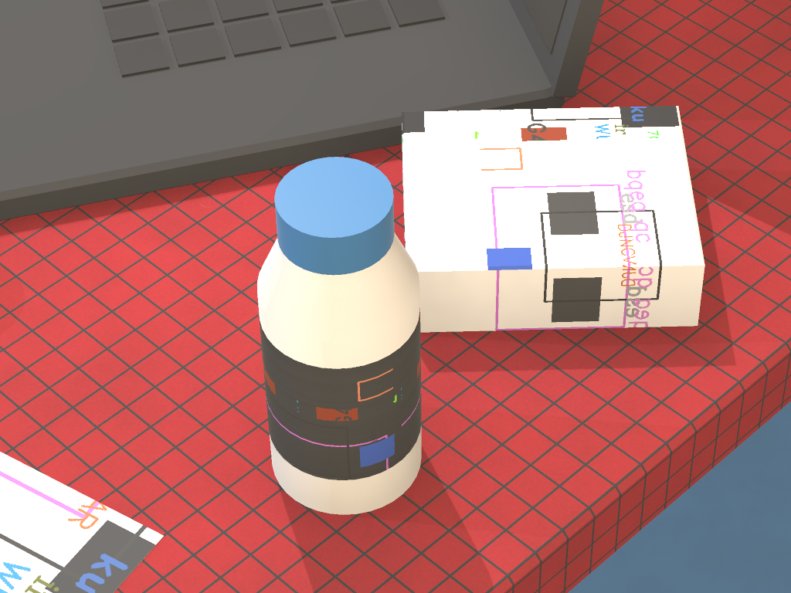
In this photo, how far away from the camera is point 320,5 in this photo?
0.749 m

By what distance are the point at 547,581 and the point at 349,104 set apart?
18.5 centimetres

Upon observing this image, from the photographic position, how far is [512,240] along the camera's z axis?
0.645m

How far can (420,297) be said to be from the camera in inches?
25.38

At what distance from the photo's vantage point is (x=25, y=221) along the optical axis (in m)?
0.693

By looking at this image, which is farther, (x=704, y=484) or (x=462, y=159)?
(x=704, y=484)

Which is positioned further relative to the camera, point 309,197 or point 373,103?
point 373,103

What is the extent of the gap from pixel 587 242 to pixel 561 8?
0.322 ft

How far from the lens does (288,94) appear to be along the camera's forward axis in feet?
2.350

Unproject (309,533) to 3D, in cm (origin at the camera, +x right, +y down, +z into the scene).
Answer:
(-2.4, 6.5, 60.3)

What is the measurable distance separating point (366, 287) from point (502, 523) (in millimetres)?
90

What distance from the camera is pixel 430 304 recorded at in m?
0.647

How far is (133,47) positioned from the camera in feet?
2.405

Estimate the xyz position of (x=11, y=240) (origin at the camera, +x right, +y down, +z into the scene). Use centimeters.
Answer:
(-12.1, -1.8, 68.7)

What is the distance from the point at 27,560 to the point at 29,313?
0.095 metres

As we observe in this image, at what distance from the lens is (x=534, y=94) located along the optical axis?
28.17 inches

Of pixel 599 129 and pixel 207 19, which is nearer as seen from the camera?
pixel 599 129
